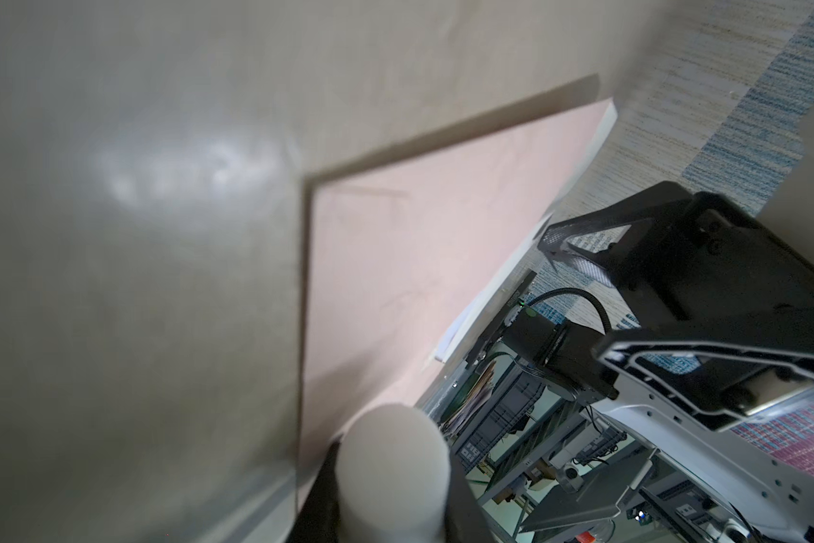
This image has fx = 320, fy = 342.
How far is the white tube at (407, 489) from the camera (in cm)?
6.2
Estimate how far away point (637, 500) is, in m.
0.645
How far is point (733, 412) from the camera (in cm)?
14.6
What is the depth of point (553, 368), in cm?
39.2
